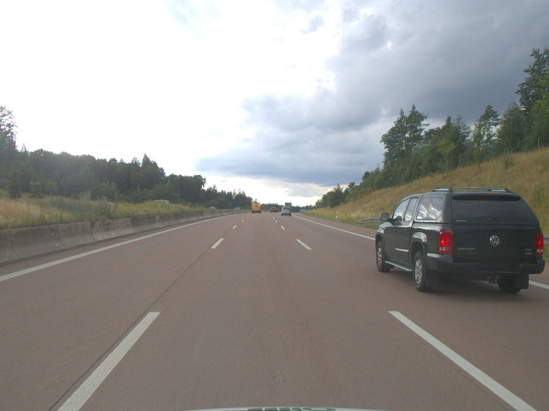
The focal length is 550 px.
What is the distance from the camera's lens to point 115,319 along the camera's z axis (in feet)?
24.1

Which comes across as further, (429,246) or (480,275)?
(429,246)

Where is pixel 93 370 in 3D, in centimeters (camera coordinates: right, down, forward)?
(-167, 146, 509)

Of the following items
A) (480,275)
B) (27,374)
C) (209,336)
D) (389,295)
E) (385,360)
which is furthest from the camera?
(389,295)

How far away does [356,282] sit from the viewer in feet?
37.2

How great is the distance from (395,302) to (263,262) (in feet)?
21.1

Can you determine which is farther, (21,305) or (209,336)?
(21,305)

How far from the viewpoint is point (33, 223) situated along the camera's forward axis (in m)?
16.2

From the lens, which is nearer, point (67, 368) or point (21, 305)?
point (67, 368)

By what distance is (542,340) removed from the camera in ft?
21.6

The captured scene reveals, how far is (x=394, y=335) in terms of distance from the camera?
6.66 meters

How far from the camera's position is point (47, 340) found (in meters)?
6.13

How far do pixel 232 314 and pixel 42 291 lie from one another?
12.3ft

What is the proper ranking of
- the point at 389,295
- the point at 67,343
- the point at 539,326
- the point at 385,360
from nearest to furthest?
the point at 385,360 < the point at 67,343 < the point at 539,326 < the point at 389,295

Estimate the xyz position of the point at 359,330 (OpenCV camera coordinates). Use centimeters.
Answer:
(105, 148, 688)

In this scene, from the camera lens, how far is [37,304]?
827cm

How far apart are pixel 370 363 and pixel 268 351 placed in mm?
1080

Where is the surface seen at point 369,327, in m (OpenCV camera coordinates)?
(1.21, 1.47, 7.06)

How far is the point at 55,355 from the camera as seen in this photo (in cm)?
555

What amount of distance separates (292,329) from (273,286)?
3.61 m

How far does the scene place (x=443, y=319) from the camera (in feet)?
25.3

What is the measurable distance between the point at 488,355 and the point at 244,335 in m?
2.71

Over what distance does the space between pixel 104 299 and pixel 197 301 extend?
59.3 inches
